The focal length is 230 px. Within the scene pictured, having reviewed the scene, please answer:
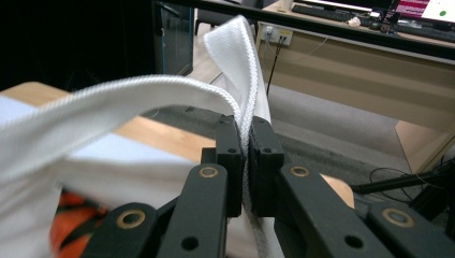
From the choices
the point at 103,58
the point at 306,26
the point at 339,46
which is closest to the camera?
the point at 306,26

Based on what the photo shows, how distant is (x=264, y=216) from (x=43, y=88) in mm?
679

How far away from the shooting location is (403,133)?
1773mm

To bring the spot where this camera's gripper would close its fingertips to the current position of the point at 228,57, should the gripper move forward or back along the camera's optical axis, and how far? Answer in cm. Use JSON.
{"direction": "forward", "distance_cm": 2.5}

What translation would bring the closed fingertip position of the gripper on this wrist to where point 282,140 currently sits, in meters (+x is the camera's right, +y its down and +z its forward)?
(0.380, 0.074, 1.512)

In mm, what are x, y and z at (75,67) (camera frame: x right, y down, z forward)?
(-927, -370, 1419)

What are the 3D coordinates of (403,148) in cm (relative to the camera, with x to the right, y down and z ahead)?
(129.5, 14.8, 170.2)

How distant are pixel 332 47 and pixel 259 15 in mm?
531

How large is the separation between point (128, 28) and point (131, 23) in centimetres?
3.6

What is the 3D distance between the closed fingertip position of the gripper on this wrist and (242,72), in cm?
4.1

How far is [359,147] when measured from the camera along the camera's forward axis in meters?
1.653

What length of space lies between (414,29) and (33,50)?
2.096 metres

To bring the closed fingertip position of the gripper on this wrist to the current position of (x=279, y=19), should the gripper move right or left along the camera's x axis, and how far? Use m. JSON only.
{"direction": "right", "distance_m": 0.201}

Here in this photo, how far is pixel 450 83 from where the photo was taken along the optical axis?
1.162 meters

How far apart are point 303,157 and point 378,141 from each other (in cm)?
69.5

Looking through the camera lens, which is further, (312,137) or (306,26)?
(312,137)

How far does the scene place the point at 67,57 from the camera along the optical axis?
1.370 m

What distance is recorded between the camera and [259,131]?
9.1 cm

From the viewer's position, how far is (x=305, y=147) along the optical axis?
158.6 centimetres

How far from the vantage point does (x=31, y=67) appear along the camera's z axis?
121.4 cm

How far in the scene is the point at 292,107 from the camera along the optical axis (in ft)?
6.579

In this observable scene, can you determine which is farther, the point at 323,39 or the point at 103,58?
the point at 103,58

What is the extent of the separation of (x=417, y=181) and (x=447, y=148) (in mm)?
401

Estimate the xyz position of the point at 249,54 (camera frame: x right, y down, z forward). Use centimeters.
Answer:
(1.2, -4.0, 12.5)

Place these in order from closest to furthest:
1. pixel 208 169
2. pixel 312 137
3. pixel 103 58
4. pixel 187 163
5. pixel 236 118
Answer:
pixel 208 169
pixel 236 118
pixel 187 163
pixel 103 58
pixel 312 137

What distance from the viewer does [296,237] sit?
6.5 cm
